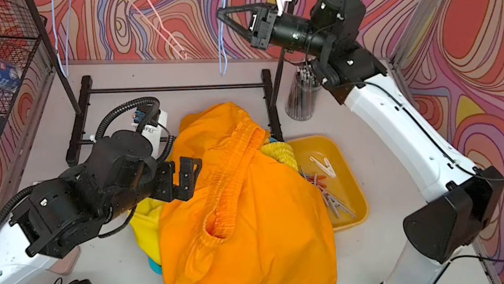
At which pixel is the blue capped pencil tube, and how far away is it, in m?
(6, 75), 0.766 m
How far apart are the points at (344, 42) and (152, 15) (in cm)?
70.1
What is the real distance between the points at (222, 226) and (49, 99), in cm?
70.9
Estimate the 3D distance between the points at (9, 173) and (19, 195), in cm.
66.0
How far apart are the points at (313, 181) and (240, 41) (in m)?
0.517
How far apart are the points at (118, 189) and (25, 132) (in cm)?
76.7
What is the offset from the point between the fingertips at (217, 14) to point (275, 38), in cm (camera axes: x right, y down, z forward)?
9.6, 4.7, -3.3
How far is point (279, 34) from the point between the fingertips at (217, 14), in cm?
11.6
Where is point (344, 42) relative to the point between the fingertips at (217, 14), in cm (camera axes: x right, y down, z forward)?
19.5, 6.0, -7.3
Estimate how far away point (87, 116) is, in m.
1.085
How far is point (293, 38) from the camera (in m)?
0.597
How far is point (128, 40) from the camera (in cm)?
120.1
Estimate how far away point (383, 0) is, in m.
1.098
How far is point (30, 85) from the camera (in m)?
1.164
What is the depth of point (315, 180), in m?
0.924
